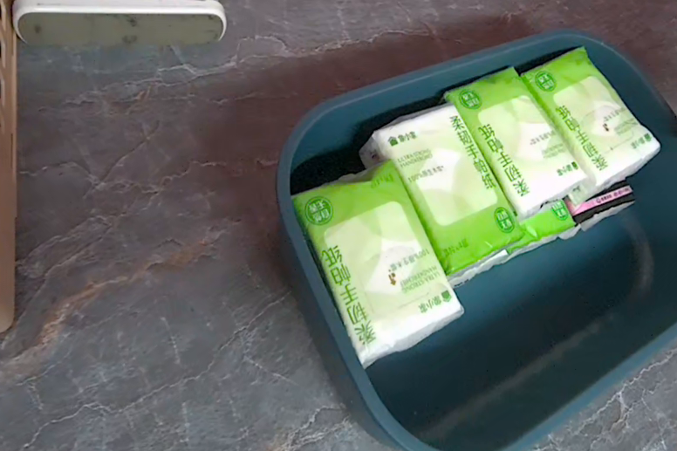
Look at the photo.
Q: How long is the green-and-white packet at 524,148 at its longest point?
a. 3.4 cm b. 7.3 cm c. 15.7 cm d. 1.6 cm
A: b. 7.3 cm
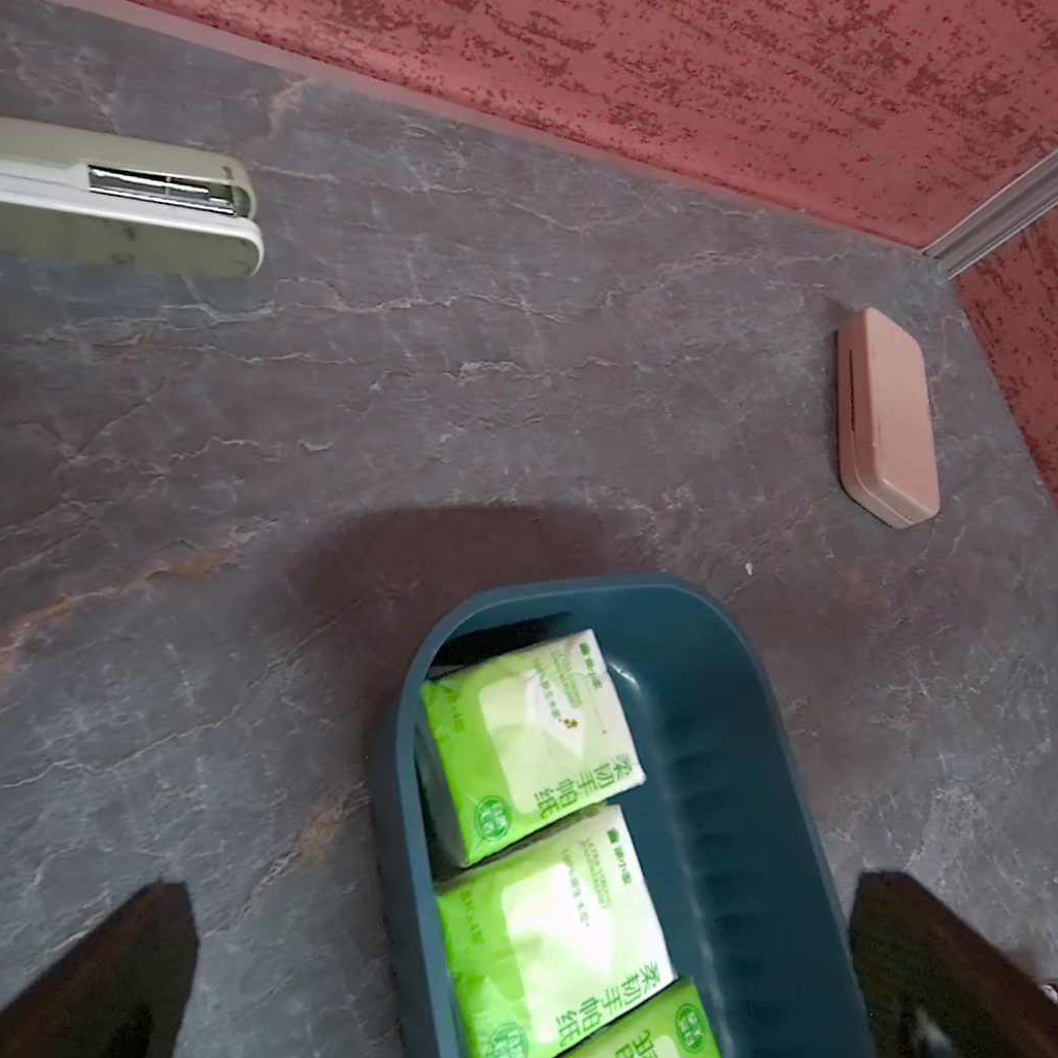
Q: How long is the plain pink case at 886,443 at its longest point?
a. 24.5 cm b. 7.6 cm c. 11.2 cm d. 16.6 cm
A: d. 16.6 cm
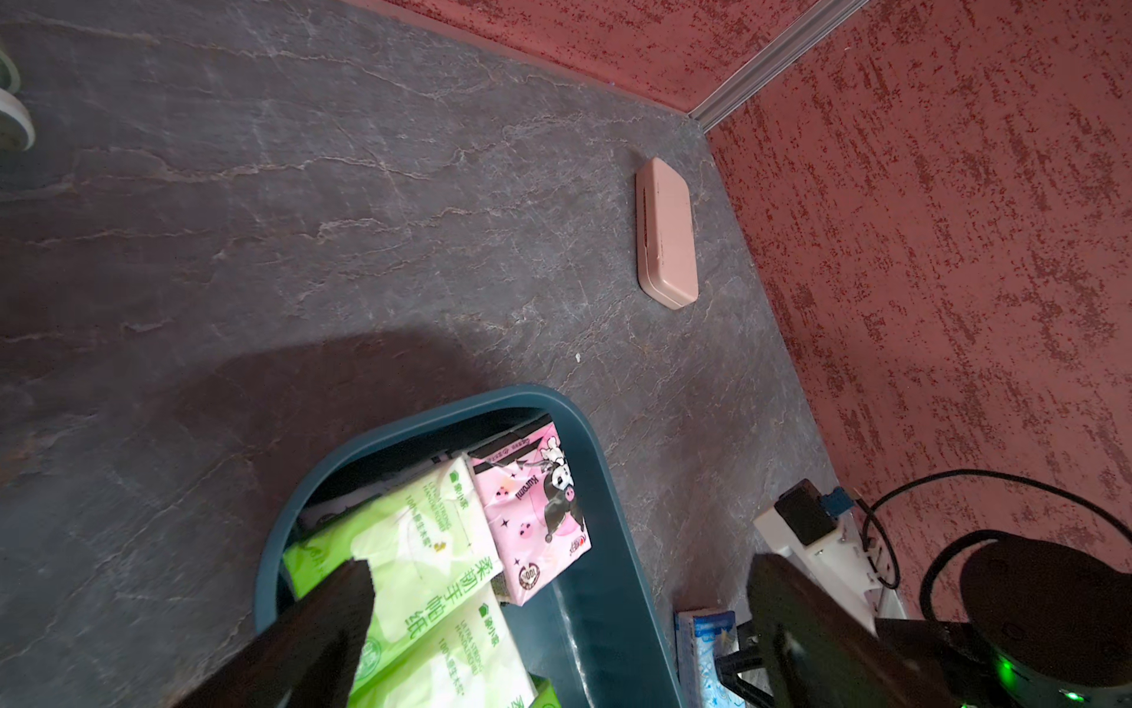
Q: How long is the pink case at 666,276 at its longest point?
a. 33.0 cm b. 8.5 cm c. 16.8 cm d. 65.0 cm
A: c. 16.8 cm
